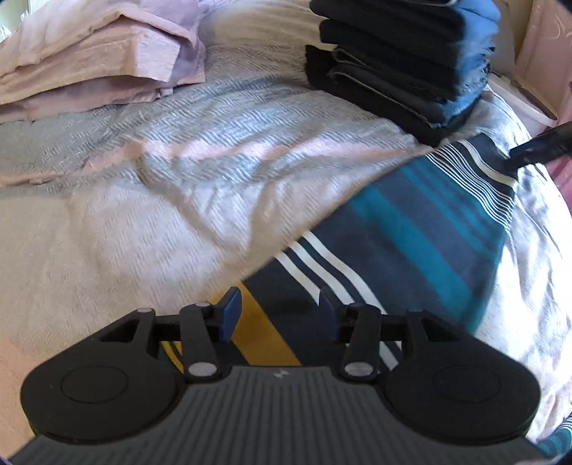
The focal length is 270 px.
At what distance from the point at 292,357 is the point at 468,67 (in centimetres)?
38.1

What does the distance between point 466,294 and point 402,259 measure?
63 mm

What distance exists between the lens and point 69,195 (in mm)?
248

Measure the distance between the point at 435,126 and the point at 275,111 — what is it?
8.45 inches

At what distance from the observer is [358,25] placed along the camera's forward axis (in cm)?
27.3

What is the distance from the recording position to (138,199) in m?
0.24

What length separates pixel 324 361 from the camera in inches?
5.96

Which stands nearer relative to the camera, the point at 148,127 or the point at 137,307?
the point at 137,307

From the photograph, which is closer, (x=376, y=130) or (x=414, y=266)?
(x=414, y=266)

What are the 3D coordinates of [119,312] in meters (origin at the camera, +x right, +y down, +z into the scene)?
(-0.141, 0.068, 0.185)

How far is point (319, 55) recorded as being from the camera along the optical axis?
1.190ft

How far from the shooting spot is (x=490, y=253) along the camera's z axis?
0.19 m

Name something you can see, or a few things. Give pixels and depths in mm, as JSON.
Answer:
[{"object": "bed", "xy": [150, 215], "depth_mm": 233}, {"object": "striped shirt", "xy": [411, 229], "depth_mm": 200}, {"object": "stacked jeans", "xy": [400, 64], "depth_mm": 276}]

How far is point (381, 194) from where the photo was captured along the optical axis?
0.22 m

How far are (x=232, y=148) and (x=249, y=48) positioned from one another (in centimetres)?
25.4

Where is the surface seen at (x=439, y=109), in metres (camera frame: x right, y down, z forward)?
(0.199, -0.158, 0.274)

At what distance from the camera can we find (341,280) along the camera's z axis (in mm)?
180

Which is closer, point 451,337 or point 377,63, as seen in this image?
point 451,337
